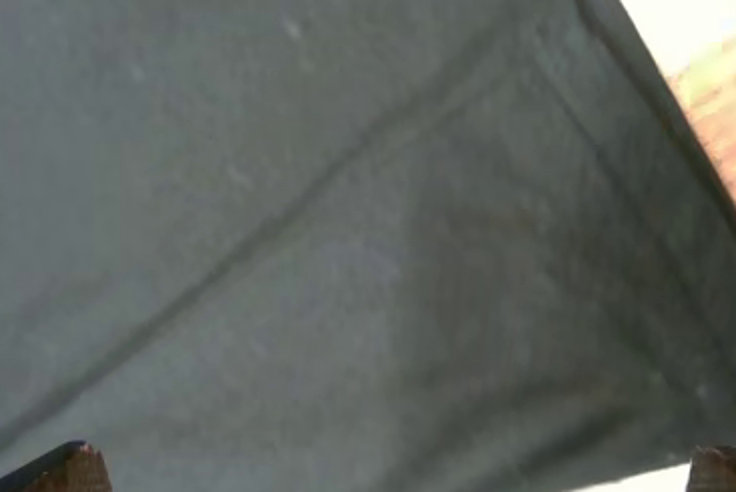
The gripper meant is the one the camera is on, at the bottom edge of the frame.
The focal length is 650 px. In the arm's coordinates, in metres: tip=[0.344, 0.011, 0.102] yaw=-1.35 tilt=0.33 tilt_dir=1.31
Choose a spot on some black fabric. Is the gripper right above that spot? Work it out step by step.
Black fabric: pixel (243, 199)
Going straight down, the gripper lands at: (502, 261)
Offset right in the image ~ -0.087 m
Offset up in the image ~ 0.012 m
Image right, in the arm's axes = (cos(yaw), sin(yaw)) = (cos(-1.35), sin(-1.35)) = (0.219, -0.976)
Image up, in the arm's axes = (-sin(yaw), cos(yaw)) = (0.976, 0.219)
Move = offset right * image right + offset up * image up = -0.087 * (0.219, -0.976) + 0.012 * (0.976, 0.219) = (-0.007, 0.088) m
Goal = tip + move = (0.344, 0.011) + (-0.007, 0.088) = (0.337, 0.099) m
Length of the move = sqrt((-0.007)**2 + 0.088**2) = 0.088 m
Lined up (within 0.02 m)? 0.088 >= 0.02, so no
